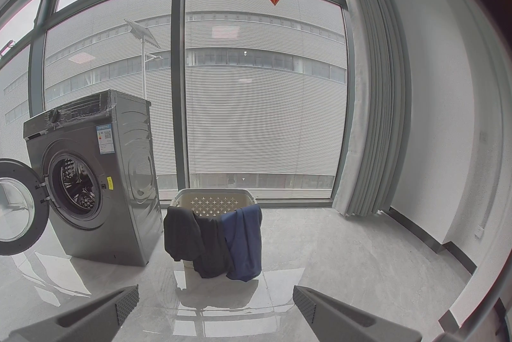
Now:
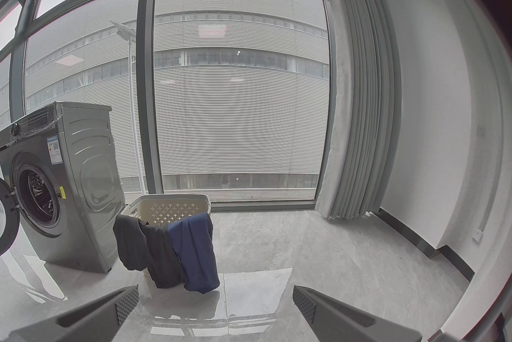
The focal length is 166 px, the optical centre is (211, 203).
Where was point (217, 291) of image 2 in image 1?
[256, 279]
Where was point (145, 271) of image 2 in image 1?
[188, 262]
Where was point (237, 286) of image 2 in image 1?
[275, 274]
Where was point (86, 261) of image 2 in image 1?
[124, 254]
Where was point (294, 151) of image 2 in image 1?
[314, 151]
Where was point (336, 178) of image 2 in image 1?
[353, 177]
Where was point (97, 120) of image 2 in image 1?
[140, 113]
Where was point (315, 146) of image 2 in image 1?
[333, 148]
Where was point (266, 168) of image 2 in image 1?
[288, 167]
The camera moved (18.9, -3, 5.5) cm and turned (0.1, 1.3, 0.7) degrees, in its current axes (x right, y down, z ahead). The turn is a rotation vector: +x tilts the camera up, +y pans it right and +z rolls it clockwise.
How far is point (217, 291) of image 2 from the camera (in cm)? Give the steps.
Match in image 1: (256, 279)
Lens distortion: too large to triangulate
Estimated depth ≈ 70.9 cm
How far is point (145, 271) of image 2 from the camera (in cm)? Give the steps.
Match in image 1: (188, 262)
Lens distortion: too large to triangulate
Estimated depth ≈ 77.3 cm
